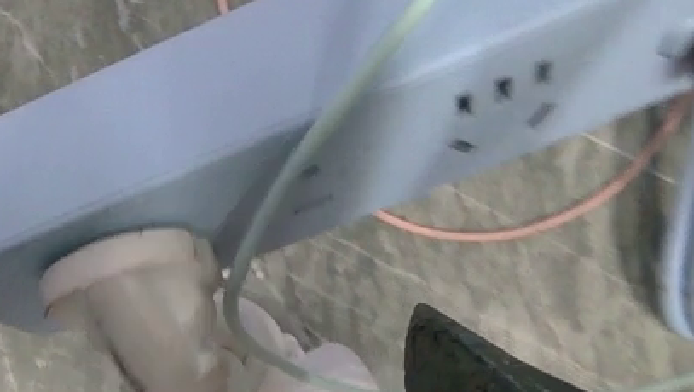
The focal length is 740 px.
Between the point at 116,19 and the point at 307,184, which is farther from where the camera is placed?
the point at 116,19

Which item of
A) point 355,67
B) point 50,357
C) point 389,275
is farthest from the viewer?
point 389,275

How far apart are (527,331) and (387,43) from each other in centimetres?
19.4

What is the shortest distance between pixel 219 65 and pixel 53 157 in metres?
0.030

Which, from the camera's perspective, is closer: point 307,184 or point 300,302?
point 307,184

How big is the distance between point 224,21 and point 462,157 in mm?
48

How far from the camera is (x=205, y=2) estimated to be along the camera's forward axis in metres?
0.253

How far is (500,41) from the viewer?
109 millimetres

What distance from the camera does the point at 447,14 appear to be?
0.111 m

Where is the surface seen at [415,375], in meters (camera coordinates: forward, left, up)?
(0.143, -0.012, -0.034)

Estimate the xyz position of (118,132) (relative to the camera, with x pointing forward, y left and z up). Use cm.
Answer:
(11.3, 3.6, 1.0)

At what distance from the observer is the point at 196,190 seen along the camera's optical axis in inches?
4.44

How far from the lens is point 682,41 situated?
0.127 metres

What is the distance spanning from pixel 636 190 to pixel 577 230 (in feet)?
0.088

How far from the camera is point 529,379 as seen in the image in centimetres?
10.6

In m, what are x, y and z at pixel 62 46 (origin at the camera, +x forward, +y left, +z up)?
(0.242, 0.097, 0.051)

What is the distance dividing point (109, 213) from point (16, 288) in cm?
2.6

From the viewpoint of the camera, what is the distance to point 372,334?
26.6 centimetres

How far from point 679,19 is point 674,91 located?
0.87 inches

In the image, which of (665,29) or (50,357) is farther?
(50,357)

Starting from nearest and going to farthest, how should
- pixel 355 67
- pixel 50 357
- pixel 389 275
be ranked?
pixel 355 67
pixel 50 357
pixel 389 275

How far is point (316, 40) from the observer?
11.4 cm

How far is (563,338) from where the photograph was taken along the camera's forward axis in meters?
0.282
